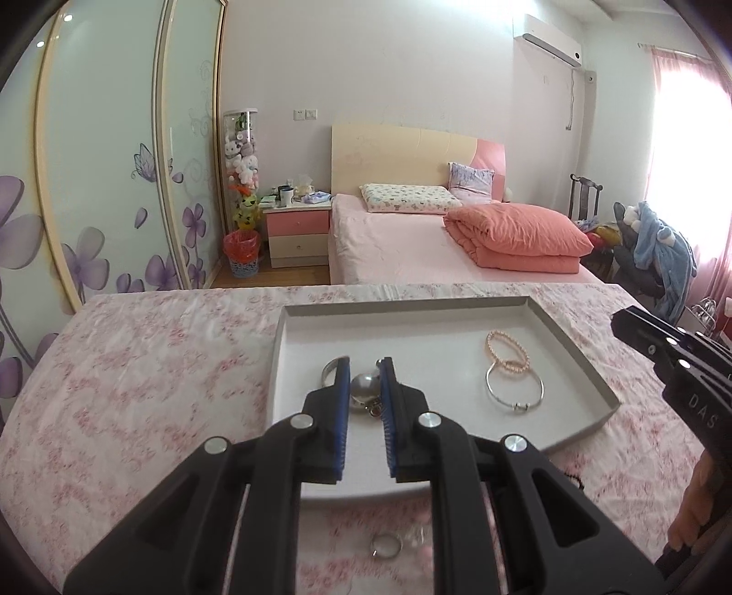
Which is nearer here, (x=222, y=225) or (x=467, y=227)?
(x=467, y=227)

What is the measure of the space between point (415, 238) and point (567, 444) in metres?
1.305

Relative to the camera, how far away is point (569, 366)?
0.262 meters

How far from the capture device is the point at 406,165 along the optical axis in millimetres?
1975

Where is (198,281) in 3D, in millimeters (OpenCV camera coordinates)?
(-1063, -108, 1571)

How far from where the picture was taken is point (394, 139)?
1869mm

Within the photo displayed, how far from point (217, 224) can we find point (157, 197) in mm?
861

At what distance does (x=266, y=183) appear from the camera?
196.3cm

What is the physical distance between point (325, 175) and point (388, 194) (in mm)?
584

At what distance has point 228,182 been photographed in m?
1.723

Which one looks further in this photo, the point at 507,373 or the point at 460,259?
the point at 460,259

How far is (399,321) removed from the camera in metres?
0.327

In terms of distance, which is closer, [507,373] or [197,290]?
[507,373]

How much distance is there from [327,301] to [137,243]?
113.2cm

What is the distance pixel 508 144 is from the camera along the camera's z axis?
2020 millimetres

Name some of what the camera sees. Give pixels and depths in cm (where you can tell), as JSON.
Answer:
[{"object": "silver cuff", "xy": [331, 370]}, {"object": "white tray", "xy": [577, 362], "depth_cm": 25.1}, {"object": "ring", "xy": [387, 545]}, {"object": "pink bead bracelet", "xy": [508, 351]}, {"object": "silver ball pendant", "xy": [364, 387]}, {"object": "silver bangle", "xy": [515, 389]}]

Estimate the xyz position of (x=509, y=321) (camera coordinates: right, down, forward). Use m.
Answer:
(0.194, 0.031, 0.341)

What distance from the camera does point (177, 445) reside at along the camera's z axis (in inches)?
6.95
